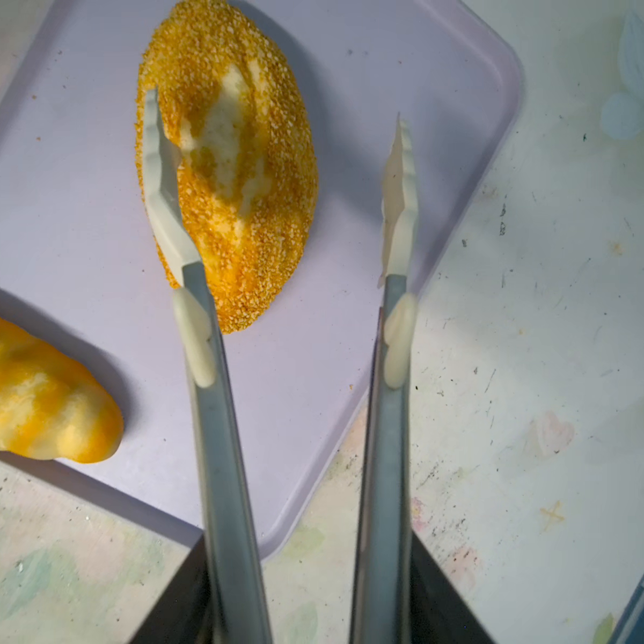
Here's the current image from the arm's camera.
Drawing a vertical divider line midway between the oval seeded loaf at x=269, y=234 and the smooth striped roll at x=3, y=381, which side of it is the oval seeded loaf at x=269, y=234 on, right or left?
right
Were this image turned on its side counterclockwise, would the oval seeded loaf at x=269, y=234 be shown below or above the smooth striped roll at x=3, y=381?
above
